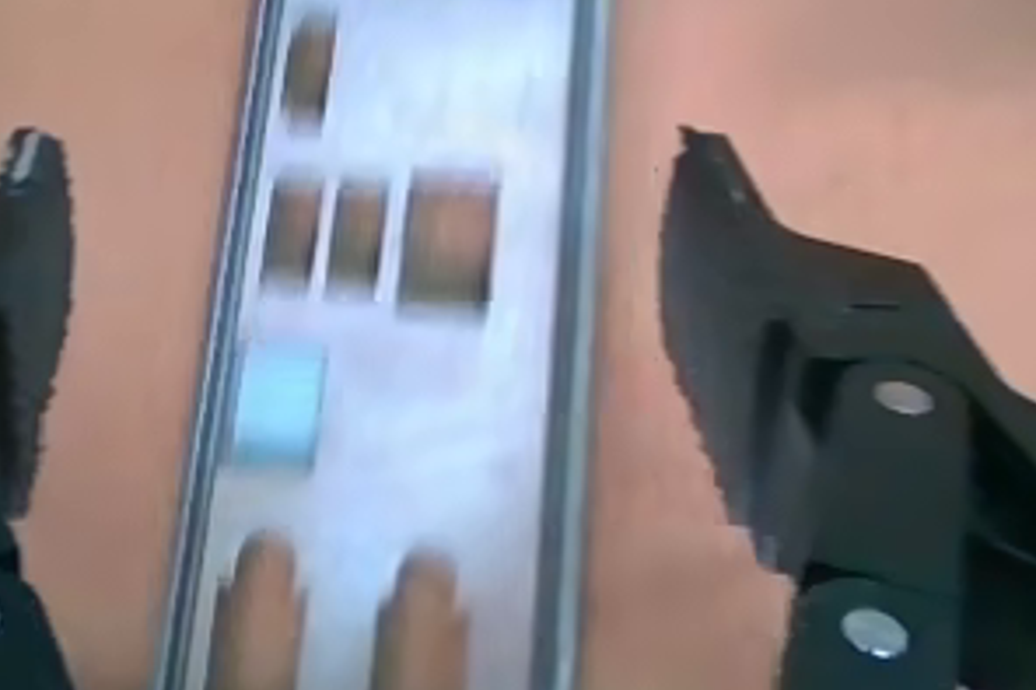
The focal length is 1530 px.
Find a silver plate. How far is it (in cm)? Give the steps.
Location: (390, 446)
Edge pixels: (219, 276), (589, 304)
Apparent size = sqrt((589 - 219)^2 + (304 - 276)^2) = 371 px
True size ≈ 5.9 cm
Depth = focal length * true size / apparent size = 1530 * 5.9 / 371 = 24.3 cm
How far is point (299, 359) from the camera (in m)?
0.239
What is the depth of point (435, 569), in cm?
22.5
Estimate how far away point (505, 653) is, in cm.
22.0
